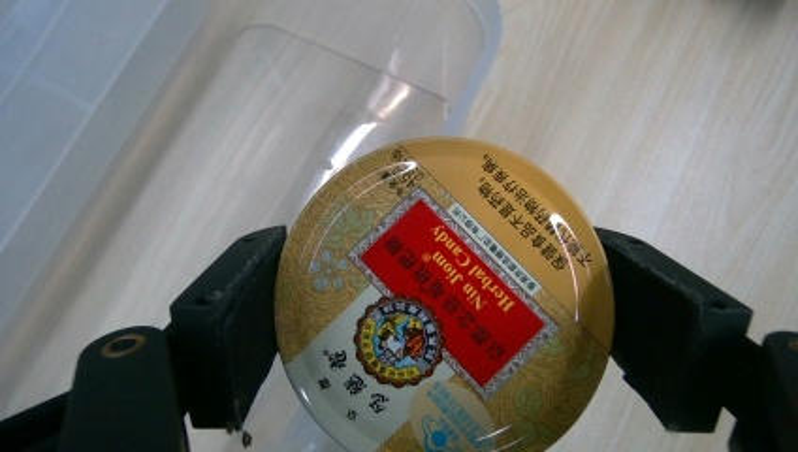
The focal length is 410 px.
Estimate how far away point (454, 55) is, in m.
0.264
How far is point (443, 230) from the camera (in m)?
0.081
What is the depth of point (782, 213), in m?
0.232
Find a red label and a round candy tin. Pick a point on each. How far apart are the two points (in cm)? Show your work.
Red label: pixel (422, 260), depth ≈ 8.0 cm
Round candy tin: pixel (445, 306), depth ≈ 8.0 cm
Difference across the image ≈ 1.0 cm
Depth difference = 8.0 - 8.0 = 0.0 cm
Straight-line distance = sqrt(difference across the image^2 + depth difference^2) = sqrt(1.0^2 + 0.0^2) = 1.0 cm
